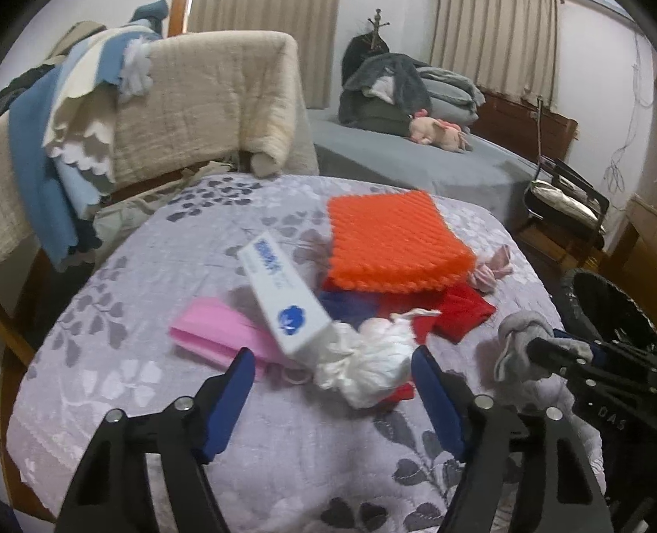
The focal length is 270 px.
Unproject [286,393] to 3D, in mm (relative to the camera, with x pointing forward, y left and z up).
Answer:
(159, 28, -84)

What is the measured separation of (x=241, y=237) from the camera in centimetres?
29.5

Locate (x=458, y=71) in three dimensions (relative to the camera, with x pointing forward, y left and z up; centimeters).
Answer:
(191.2, -130.9, 203.3)

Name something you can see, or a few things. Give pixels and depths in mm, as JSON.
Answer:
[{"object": "table", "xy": [135, 378], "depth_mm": 146}, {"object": "white crumpled plastic wad", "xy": [372, 362], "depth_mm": 123}]

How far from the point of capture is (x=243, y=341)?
0.160 metres

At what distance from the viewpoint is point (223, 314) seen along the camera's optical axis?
0.559 feet

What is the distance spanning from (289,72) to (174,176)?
29.7cm

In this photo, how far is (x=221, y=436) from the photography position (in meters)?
0.067

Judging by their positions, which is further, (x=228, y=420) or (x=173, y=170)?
(x=173, y=170)

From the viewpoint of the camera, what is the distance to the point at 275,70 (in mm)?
392

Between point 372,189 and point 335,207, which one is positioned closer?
point 335,207

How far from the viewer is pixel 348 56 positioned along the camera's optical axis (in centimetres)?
214.9

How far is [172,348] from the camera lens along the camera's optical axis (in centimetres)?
17.3

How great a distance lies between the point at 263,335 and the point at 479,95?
170.9 centimetres

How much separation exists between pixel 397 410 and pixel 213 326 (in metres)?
0.135

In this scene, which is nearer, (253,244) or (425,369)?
(425,369)

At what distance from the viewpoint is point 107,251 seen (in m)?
1.025

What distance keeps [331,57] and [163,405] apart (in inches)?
117.20
